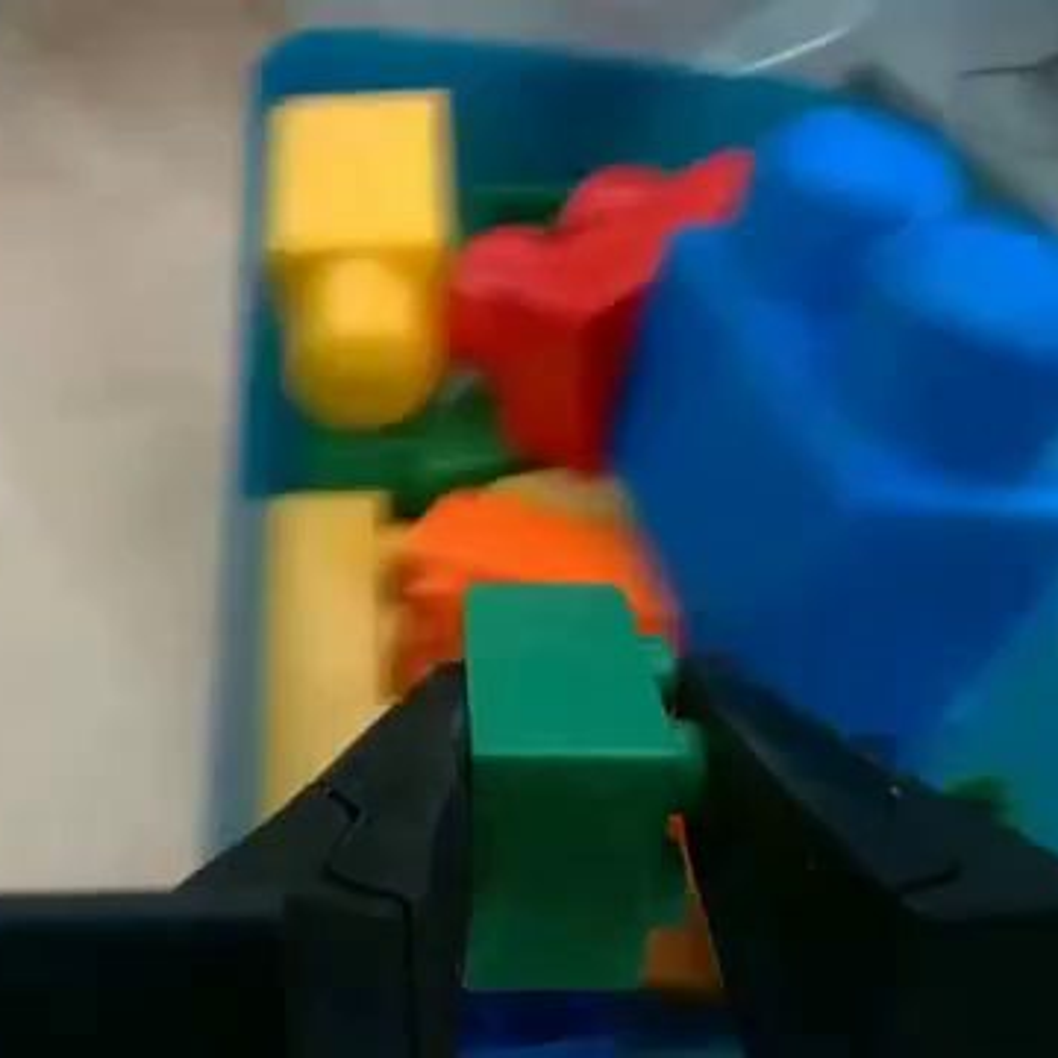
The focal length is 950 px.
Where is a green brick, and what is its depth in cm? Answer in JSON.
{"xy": [559, 780], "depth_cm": 8.5}
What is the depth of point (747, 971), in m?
0.080
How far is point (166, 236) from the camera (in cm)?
23.5
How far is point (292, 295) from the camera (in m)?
0.159
